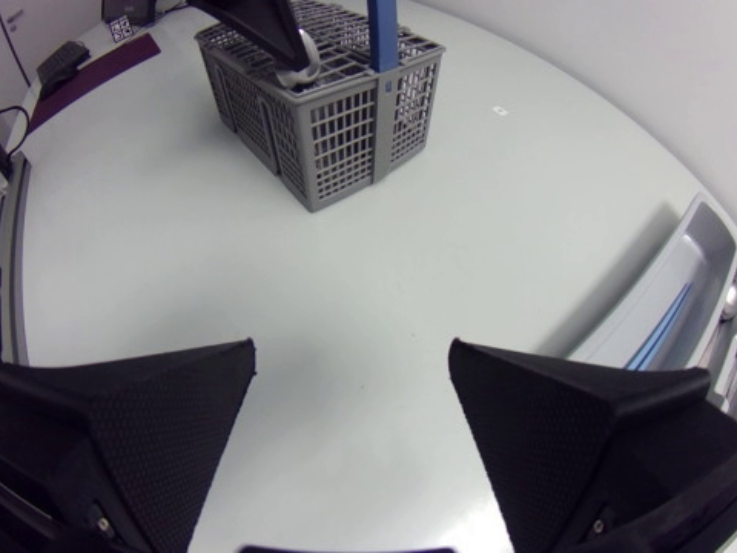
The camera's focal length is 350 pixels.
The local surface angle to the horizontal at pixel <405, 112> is 87°.
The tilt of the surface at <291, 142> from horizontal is 89°.
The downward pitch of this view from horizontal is 61°.
